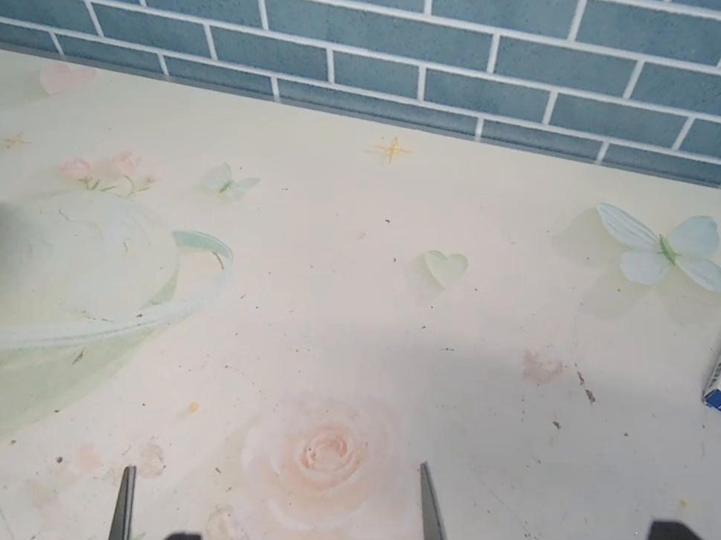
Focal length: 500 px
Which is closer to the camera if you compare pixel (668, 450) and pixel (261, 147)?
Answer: pixel (668, 450)
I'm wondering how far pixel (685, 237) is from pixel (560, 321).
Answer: 15.4 centimeters
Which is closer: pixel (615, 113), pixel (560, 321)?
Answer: pixel (560, 321)
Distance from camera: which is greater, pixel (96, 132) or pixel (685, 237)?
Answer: pixel (96, 132)
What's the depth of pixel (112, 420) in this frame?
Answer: 32.5 centimeters
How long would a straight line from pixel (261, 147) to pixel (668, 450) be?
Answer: 39.9 centimeters
